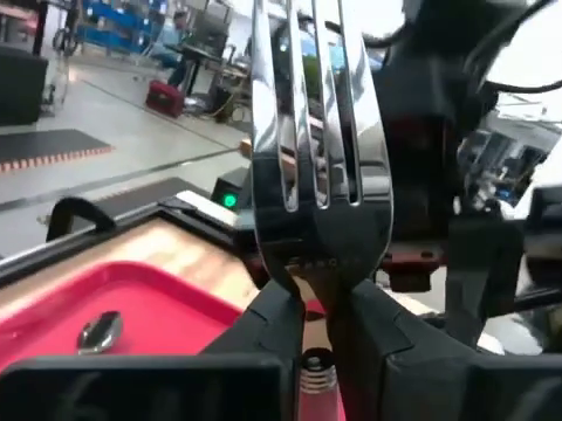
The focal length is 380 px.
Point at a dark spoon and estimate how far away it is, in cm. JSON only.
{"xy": [97, 331], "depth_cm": 41.1}
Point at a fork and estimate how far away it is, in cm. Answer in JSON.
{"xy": [308, 139], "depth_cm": 8.1}
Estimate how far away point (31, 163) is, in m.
2.497
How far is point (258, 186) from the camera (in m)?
0.080
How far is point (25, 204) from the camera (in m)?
2.050
